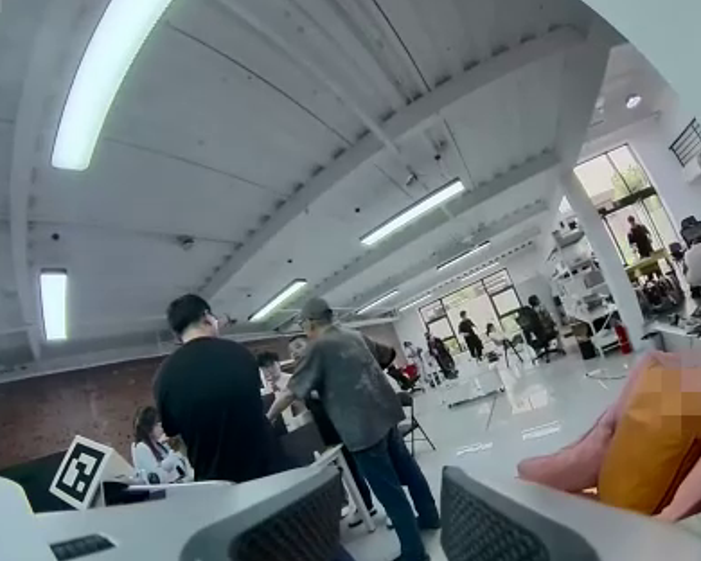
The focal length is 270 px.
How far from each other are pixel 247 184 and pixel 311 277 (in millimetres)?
2444

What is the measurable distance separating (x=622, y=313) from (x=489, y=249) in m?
2.86

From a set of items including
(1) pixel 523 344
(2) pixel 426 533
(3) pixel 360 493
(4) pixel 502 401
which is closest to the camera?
(2) pixel 426 533

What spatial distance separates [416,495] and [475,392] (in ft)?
10.31

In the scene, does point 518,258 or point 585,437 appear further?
point 518,258

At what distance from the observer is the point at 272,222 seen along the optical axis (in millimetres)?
2673

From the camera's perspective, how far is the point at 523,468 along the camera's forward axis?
2.549 ft

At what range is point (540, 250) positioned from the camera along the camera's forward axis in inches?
182.69

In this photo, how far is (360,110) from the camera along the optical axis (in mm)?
1646

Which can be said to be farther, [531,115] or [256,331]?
[256,331]

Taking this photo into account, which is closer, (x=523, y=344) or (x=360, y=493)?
(x=360, y=493)

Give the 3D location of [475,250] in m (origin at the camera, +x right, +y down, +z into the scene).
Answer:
(2.309, -0.618, 4.786)

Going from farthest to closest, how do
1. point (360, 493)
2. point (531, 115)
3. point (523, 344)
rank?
1. point (523, 344)
2. point (531, 115)
3. point (360, 493)

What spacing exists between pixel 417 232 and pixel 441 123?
76.05 inches

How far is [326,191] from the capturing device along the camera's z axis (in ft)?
7.60

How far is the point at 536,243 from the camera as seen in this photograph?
468.6cm

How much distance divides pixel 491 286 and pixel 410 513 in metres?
4.83

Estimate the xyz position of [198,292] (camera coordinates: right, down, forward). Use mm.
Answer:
(-2031, 100, 3485)

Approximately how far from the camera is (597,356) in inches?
114.67

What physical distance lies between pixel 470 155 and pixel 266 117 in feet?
6.93

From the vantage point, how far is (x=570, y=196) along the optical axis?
311.2 centimetres

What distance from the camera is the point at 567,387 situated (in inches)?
99.94

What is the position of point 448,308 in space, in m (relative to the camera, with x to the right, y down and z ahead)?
(2.031, 0.543, 5.373)
